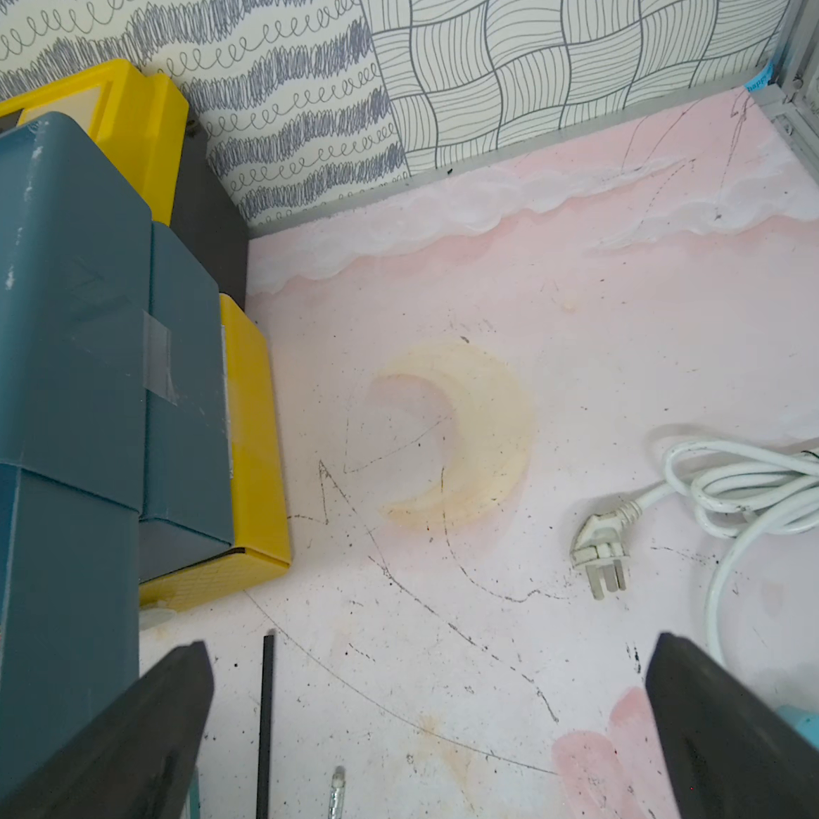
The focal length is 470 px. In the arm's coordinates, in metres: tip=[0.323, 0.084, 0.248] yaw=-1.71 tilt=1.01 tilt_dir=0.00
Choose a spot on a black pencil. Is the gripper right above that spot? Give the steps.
Black pencil: at (266, 715)
Where the gripper would land: (512, 688)
Gap right in the picture: about -0.163 m
Gap up in the picture: about -0.015 m
Picture right, in the arm's axes = (cos(yaw), sin(yaw)) = (cos(-1.71), sin(-1.71)) = (-0.139, -0.990)
Picture up, in the arm's axes = (-sin(yaw), cos(yaw)) = (0.990, -0.139)
Move = gap right * picture right + gap up * picture up = -0.163 * (-0.139, -0.990) + (-0.015) * (0.990, -0.139) = (0.008, 0.163) m
Goal = tip + move = (0.323, 0.084) + (0.008, 0.163) = (0.331, 0.247) m
Length of the move = sqrt(0.008^2 + 0.163^2) = 0.163 m
Lined up (within 0.02 m)? 0.163 >= 0.02, so no
